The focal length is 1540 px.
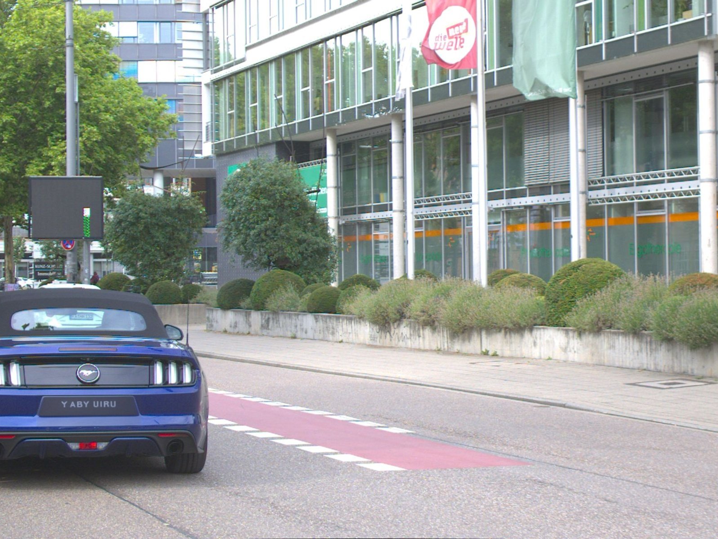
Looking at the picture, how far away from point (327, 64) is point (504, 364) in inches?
1305

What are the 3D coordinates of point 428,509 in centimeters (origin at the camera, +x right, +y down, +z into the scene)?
(45, 156, 1007)

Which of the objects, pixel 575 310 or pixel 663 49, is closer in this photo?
pixel 575 310

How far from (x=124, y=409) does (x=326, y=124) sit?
150 ft

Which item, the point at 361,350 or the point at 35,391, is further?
the point at 361,350

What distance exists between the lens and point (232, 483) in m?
11.2

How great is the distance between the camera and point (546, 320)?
25.1m

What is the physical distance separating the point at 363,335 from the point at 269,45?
30.2 m

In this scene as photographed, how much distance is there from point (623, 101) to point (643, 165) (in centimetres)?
182

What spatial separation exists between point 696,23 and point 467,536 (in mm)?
28141

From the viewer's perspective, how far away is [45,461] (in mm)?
10244

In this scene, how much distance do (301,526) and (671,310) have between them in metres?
12.9

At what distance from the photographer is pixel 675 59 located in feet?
122

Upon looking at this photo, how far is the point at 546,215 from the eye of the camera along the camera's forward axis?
4493 centimetres

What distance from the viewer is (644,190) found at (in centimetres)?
3954

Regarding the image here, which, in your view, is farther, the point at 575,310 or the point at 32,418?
the point at 575,310

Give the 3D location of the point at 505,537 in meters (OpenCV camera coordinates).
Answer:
(0.86, 1.56, 9.05)

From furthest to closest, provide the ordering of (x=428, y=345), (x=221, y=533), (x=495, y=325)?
(x=428, y=345)
(x=495, y=325)
(x=221, y=533)

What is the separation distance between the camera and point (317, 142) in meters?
58.7

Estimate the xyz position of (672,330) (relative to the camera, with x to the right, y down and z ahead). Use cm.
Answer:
(433, 84, 2128)

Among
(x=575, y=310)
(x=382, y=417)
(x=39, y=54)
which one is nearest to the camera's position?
(x=382, y=417)

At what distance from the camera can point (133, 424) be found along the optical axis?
1008cm

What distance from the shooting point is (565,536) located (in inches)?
354
